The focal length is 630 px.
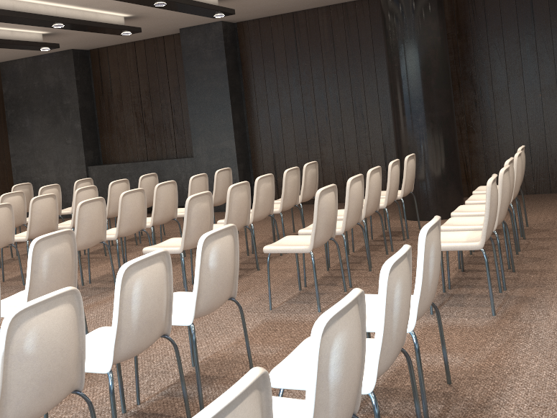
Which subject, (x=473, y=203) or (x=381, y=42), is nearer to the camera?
(x=473, y=203)

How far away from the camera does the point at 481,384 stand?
328 cm

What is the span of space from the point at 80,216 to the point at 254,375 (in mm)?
4775

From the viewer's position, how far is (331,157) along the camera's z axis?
1009 cm

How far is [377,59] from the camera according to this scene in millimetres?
9451

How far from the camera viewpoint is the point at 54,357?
7.93ft

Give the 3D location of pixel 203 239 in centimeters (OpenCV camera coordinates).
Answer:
(-38, 15, 331)

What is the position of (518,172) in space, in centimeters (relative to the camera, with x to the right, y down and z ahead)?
(223, -34, 578)

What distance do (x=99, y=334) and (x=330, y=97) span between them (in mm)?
7244

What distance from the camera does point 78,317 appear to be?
101 inches

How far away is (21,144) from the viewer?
1253 centimetres

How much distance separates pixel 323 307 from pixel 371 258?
148 centimetres

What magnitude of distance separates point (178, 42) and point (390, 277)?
9494 mm

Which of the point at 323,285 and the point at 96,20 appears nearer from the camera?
the point at 323,285

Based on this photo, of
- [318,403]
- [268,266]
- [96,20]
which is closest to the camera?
[318,403]

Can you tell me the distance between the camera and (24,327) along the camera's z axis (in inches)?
90.6

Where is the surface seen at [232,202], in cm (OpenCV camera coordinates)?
(-42, -6, 582)

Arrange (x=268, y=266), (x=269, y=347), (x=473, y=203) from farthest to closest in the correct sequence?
(x=473, y=203)
(x=268, y=266)
(x=269, y=347)

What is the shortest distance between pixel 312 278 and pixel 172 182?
2196 mm

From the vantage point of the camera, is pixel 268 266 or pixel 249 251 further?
pixel 249 251

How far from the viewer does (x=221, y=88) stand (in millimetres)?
10323

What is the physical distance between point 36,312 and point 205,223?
312 centimetres

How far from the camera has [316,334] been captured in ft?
5.76
